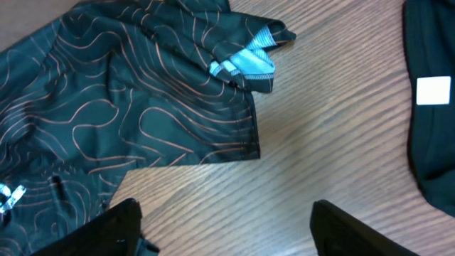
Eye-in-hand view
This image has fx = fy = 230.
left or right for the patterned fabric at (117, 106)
left
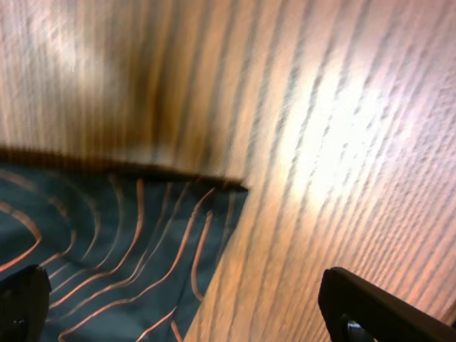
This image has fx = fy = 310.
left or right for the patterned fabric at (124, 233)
left
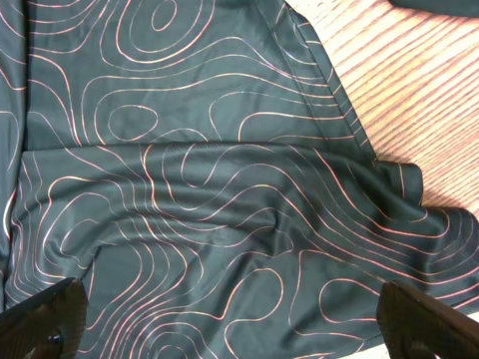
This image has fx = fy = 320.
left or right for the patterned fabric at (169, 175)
left
